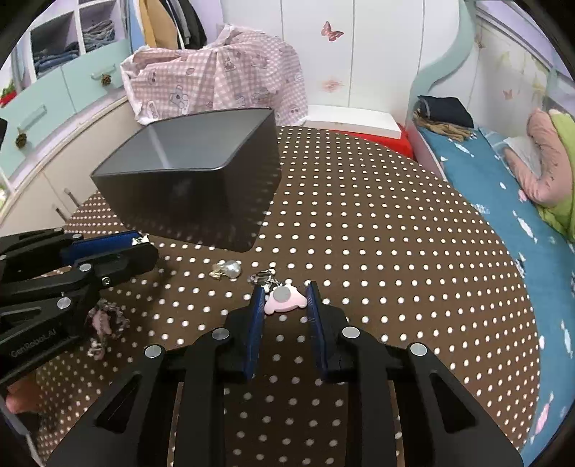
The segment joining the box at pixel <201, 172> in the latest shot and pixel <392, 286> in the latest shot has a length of 13 cm.
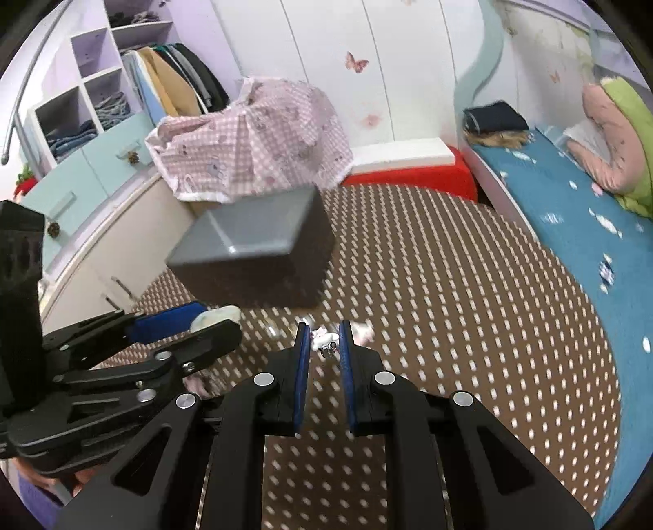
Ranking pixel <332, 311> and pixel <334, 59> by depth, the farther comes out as pixel <334, 59>.
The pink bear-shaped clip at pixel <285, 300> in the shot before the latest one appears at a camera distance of 13 cm.
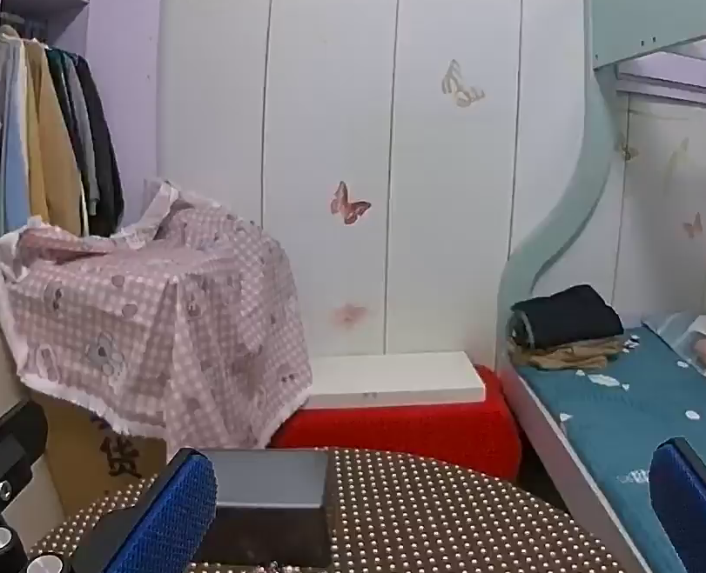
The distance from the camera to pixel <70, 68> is 132 cm.
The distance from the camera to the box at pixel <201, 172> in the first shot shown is 10 cm.
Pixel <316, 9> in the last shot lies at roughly 156 cm from the camera.
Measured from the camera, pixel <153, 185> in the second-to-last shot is 77 cm away.
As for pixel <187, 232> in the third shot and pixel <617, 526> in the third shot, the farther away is pixel <187, 232> in the third shot.
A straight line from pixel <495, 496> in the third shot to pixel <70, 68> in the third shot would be 153 cm long.
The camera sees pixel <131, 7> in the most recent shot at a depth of 148 cm.
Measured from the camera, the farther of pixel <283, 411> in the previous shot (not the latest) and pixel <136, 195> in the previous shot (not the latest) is pixel <136, 195> in the previous shot (not the latest).
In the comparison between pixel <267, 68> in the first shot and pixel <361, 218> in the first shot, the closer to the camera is pixel <361, 218> in the first shot.
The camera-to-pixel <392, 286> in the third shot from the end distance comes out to 13 cm.
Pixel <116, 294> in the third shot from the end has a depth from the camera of 14 cm.
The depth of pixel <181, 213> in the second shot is 91 cm.
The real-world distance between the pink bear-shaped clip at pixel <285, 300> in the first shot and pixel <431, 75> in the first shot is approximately 148 cm.
